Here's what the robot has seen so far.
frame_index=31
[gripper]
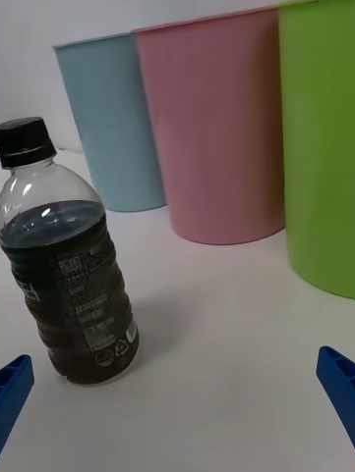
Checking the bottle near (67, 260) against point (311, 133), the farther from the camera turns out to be point (311, 133).
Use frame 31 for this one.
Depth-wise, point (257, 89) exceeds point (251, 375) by 9 cm.
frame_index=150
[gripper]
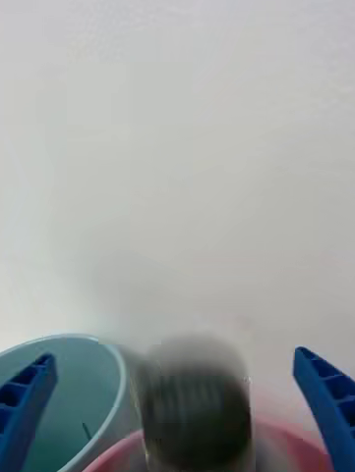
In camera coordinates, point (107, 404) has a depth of 33 cm.
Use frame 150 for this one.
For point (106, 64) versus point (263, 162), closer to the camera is point (263, 162).
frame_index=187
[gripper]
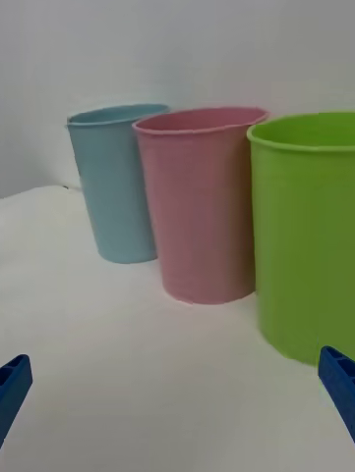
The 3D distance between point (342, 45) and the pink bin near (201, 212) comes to 24 cm.
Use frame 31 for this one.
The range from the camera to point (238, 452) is 22 cm.
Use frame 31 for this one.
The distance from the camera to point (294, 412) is 24 cm.
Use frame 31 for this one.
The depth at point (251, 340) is 30 cm.
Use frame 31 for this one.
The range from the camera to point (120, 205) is 55 cm.
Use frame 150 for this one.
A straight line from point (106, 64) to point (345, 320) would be 18 cm long.
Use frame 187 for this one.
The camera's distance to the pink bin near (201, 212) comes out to 44 cm.
